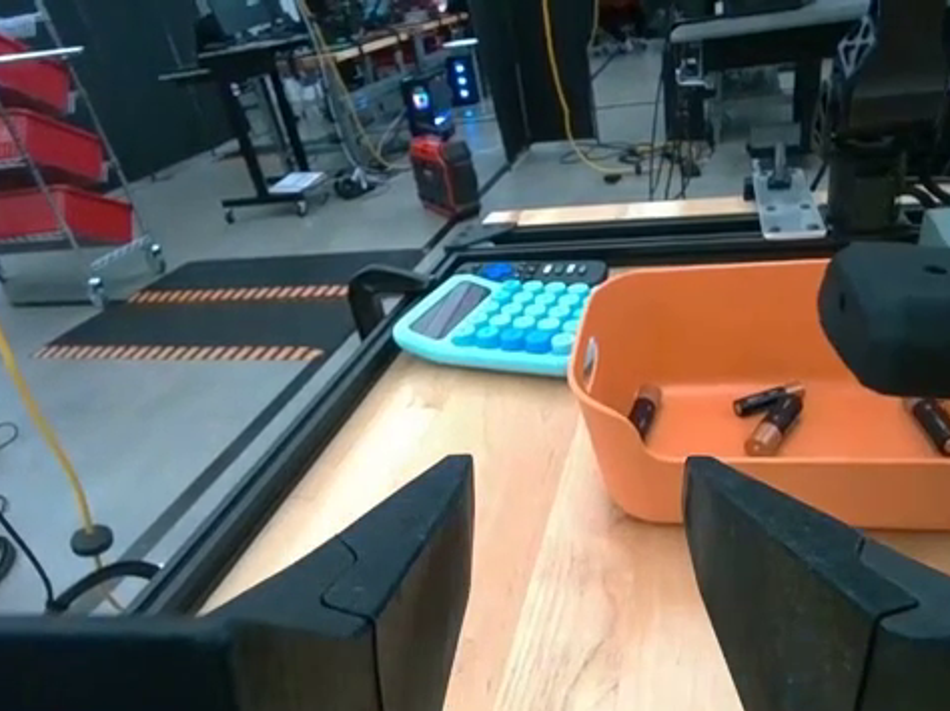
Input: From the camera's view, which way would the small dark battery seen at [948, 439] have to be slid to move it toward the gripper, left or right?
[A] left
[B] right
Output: [A] left
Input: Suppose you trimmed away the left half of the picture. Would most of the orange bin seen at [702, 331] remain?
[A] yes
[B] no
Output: [A] yes
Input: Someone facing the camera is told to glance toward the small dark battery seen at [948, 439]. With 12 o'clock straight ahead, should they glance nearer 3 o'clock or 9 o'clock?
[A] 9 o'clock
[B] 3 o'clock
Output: [A] 9 o'clock
